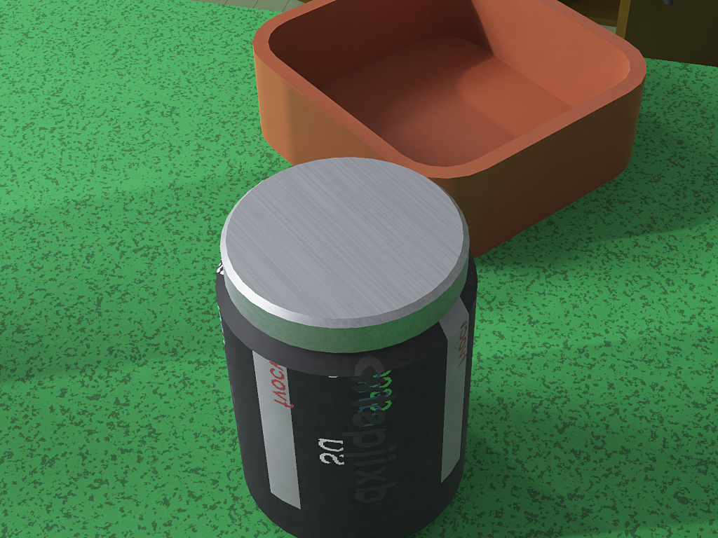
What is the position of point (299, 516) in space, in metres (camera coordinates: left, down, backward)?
(0.021, 0.089, -0.412)

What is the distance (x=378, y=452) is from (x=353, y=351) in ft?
0.158

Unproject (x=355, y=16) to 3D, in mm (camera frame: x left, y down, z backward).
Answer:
(2, -135, -615)

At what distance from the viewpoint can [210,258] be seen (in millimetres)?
538

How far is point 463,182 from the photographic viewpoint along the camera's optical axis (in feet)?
1.634

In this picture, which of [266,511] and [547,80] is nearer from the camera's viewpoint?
[266,511]

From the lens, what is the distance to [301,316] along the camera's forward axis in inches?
13.48

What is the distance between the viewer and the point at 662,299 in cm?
51.3

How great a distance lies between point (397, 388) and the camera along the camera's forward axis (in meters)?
0.360

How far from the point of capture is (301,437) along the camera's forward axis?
37.7cm

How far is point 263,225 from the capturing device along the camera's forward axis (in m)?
0.370

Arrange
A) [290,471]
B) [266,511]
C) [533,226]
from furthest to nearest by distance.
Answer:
1. [533,226]
2. [266,511]
3. [290,471]

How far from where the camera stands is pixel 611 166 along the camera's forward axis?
0.565 metres

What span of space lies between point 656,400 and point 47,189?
1.021 feet

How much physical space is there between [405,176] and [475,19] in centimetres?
28.4

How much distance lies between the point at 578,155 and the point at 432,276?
21.1 centimetres

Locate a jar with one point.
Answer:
(348,346)
